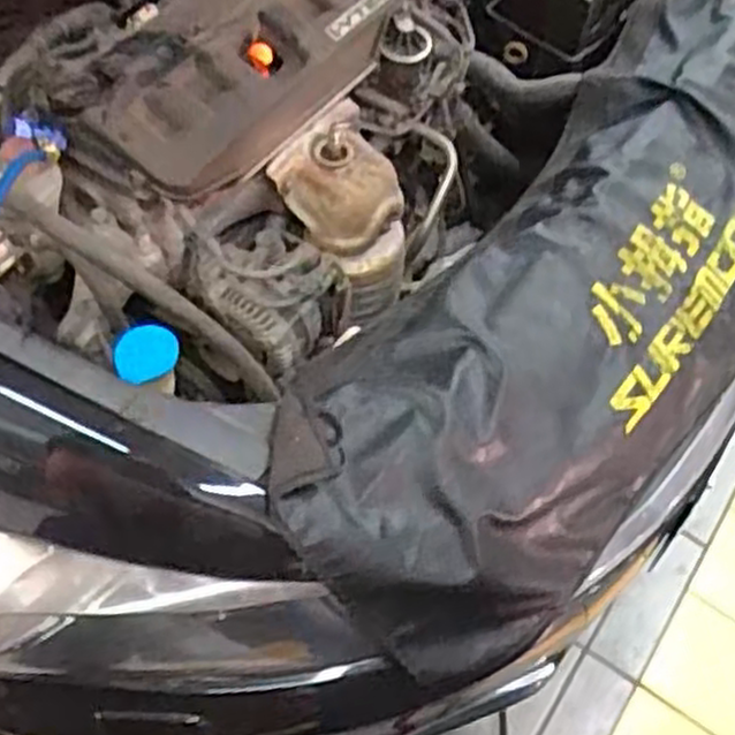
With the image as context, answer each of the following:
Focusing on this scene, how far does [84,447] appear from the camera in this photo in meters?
0.858

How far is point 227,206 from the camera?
43.94 inches

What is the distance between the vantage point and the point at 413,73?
120.7 centimetres

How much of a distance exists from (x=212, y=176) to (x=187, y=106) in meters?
0.082

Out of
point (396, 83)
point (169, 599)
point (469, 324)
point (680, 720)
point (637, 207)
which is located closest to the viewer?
point (169, 599)

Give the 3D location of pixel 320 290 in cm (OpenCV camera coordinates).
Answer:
(-5.5, -9.2, 107.7)

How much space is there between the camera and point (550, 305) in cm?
95.2

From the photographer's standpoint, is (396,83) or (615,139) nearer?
(615,139)

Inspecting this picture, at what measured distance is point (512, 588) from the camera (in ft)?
2.951

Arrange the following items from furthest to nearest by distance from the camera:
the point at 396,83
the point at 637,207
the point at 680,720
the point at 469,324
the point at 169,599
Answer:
1. the point at 680,720
2. the point at 396,83
3. the point at 637,207
4. the point at 469,324
5. the point at 169,599

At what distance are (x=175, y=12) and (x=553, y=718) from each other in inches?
48.78

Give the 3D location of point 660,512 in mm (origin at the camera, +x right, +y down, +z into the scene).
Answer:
(363, 179, 1076)

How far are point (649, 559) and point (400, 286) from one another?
0.495 meters

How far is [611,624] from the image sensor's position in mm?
1569

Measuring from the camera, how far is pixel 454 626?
900 millimetres

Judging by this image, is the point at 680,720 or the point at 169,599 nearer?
the point at 169,599

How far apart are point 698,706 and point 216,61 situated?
1.432m

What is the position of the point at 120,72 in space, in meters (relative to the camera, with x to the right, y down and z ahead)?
(-0.277, -0.333, 1.021)

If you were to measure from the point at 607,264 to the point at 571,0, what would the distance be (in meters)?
0.522

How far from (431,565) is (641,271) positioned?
0.424 m

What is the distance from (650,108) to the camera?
1.119 m

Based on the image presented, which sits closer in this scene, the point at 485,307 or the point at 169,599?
the point at 169,599

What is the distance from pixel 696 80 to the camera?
115.9cm
